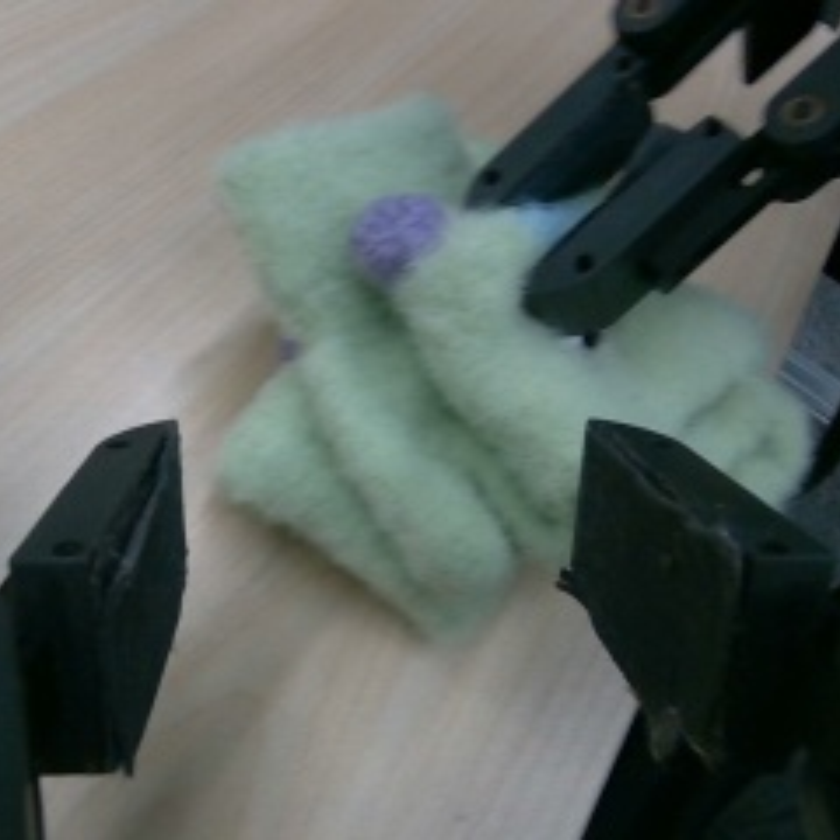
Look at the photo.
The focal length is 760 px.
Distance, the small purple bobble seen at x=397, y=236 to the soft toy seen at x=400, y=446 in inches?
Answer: 1.4
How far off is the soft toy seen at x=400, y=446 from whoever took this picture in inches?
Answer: 5.1
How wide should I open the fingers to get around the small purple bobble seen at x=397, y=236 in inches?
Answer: 0.6
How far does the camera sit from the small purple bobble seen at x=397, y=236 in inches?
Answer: 4.8
